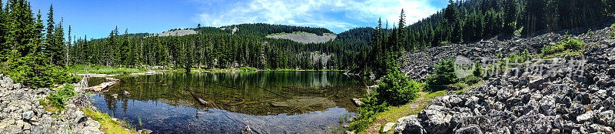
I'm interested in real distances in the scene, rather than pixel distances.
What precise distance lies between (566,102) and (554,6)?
208 feet

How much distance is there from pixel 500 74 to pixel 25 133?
29.4 metres

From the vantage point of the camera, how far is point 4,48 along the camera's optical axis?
84.0 feet

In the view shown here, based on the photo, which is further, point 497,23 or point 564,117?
point 497,23

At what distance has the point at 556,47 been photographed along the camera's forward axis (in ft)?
57.6

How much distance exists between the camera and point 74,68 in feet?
223

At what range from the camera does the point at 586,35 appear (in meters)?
28.0

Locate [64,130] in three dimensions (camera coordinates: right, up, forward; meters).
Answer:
(-12.06, -3.15, 11.00)

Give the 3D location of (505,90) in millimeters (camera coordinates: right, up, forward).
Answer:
(10329, -1223, 11547)

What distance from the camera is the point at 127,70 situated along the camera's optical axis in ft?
241

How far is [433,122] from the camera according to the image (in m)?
10.1

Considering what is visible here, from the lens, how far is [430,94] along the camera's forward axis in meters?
22.5

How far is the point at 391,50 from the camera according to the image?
2522 inches

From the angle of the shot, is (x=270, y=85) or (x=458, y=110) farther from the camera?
(x=270, y=85)

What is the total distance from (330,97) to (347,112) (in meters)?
8.33

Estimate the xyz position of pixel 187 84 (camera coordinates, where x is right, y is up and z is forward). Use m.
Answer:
(-22.71, -3.27, 41.78)

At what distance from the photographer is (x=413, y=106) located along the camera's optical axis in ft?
59.8

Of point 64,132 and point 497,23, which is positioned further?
point 497,23

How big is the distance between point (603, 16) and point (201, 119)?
5915 centimetres

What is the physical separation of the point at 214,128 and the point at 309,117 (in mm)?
7412

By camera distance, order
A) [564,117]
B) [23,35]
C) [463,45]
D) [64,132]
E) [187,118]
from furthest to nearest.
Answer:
[463,45], [23,35], [187,118], [64,132], [564,117]

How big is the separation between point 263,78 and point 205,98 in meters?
35.1

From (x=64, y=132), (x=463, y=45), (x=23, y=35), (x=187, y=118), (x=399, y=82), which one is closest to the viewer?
(x=64, y=132)
